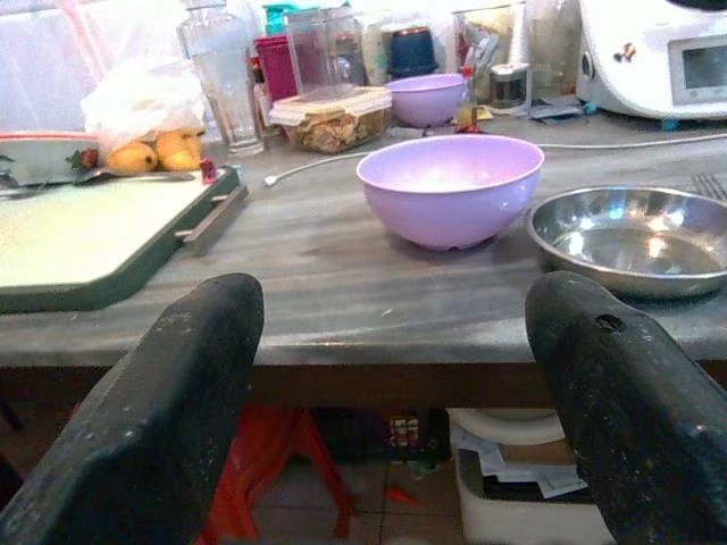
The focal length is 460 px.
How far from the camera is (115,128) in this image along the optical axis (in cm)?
59.5

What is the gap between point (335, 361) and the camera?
28.6 cm

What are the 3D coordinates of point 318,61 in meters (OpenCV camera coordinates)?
(-0.077, -0.316, 0.692)

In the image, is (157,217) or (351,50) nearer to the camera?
(157,217)

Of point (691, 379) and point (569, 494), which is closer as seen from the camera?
point (691, 379)

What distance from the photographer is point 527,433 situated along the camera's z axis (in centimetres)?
69.0

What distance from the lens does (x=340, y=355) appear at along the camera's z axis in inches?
11.17

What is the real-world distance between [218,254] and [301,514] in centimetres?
69.8

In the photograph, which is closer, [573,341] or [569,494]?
[573,341]

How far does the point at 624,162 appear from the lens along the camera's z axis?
48.9 cm

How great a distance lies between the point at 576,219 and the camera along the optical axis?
1.139 ft

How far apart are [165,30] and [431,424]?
36.62 inches

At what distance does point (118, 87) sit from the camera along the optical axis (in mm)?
596

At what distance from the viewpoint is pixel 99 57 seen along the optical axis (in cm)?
86.4

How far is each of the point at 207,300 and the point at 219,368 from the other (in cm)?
1.3

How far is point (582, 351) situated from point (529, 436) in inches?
26.99

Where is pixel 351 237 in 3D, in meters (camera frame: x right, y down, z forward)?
(-0.016, -0.029, 0.402)

